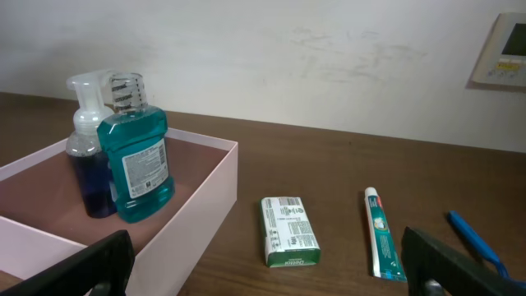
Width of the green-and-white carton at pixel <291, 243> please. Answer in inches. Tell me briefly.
About 2.1 in across.
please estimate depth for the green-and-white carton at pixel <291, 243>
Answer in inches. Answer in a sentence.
It's roughly 11.1 in from the lens.
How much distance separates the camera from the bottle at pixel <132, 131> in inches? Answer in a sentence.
That's 11.0 in.
